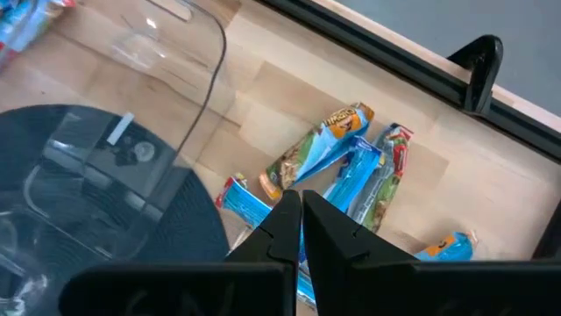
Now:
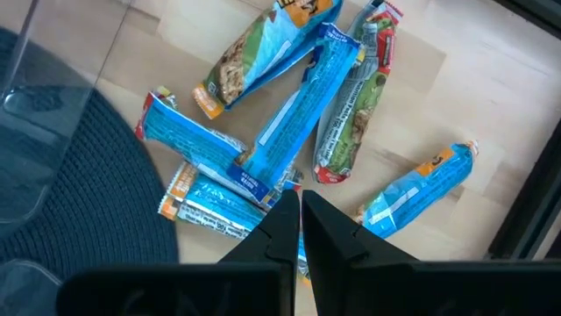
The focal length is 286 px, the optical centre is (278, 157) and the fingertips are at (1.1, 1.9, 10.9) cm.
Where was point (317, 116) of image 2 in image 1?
[348, 202]
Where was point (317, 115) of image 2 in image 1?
[348, 202]
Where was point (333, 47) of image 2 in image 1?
[361, 155]
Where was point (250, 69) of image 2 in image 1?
[302, 166]
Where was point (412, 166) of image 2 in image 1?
[423, 246]
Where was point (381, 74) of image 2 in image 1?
[396, 176]
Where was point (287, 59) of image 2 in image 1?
[327, 159]
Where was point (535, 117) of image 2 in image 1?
[528, 214]
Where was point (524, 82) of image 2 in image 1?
[516, 186]
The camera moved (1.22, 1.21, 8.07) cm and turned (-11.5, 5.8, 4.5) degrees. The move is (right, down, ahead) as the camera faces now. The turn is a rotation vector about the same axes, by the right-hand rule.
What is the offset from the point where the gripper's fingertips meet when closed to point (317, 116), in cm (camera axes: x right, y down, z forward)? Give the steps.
Same point in image 1: (348, 202)
Lens distortion: small
With the camera's turn undone = (348, 202) rotated by (11.5, -5.8, -4.5) degrees = (318, 140)
Disparity in y = 140 - 116 = 24 px
Pixels from centre = 140 - 157 = -17 px
Depth = (focal length · move down - pixels from centre · move ahead) / disparity = (286 · 1.21 - (-17) · 8.07) / 24 = (346.06 - (-137.19)) / 24 = 483.25 / 24 = 20.1 cm
Right of the camera = (x - centre x) · depth / focal length = (317 - 278) · 20.1 / 286 = 2.7 cm
Down from the camera = (y - centre y) · depth / focal length = (116 - 157) · 20.1 / 286 = -2.9 cm
From the fingertips = (right, down, depth) - fingertips = (2.7, -2.9, 20.1) - (1.1, 1.9, 10.9) = (1.6, -4.8, 9.2) cm
Between the fingers? no
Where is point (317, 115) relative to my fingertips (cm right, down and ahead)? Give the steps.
Same point in image 1: (348, 202)
Lens distortion: small
With the camera's turn undone = (348, 202) rotated by (11.5, -5.8, -4.5) degrees = (318, 140)
Disparity in y = 140 - 115 = 25 px
Pixels from centre = 140 - 157 = -17 px
Depth = (focal length · move down - pixels from centre · move ahead) / disparity = (286 · 1.21 - (-17) · 8.07) / 25 = (346.06 - (-137.19)) / 25 = 483.25 / 25 = 19.3 cm
Right of the camera = (x - centre x) · depth / focal length = (317 - 278) · 19.3 / 286 = 2.6 cm
Down from the camera = (y - centre y) · depth / focal length = (115 - 157) · 19.3 / 286 = -2.8 cm
From the fingertips = (right, down, depth) - fingertips = (2.6, -2.8, 19.3) - (1.1, 1.9, 10.9) = (1.5, -4.7, 8.4) cm
Between the fingers? no
